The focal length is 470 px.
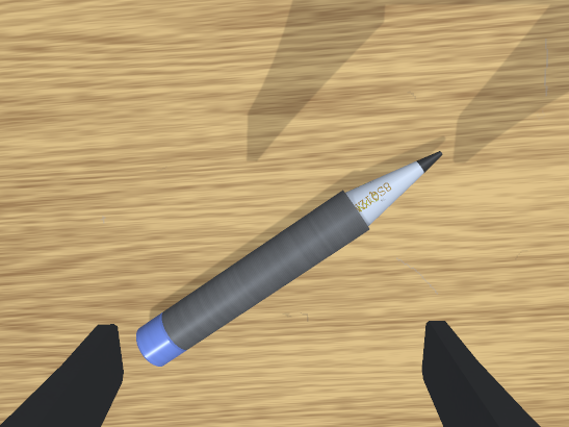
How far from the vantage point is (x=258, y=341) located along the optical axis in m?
0.197

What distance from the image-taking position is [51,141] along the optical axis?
188mm

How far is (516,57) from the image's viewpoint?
178 mm

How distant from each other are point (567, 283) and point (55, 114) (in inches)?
8.43

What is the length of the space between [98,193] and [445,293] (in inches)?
5.75

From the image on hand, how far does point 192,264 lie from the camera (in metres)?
0.193

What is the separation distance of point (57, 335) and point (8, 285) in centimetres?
2.9

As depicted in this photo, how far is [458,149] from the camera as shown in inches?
7.23

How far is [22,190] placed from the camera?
0.191 m

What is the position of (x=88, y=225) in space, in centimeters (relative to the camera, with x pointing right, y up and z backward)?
(-8.0, -0.5, -19.2)

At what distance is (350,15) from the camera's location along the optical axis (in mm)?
178

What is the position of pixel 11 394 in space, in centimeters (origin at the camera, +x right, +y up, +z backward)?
(-11.9, -7.9, -20.4)

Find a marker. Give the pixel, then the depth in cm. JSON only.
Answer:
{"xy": [274, 265], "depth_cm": 17.4}

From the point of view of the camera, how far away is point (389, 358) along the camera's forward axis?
0.645 feet
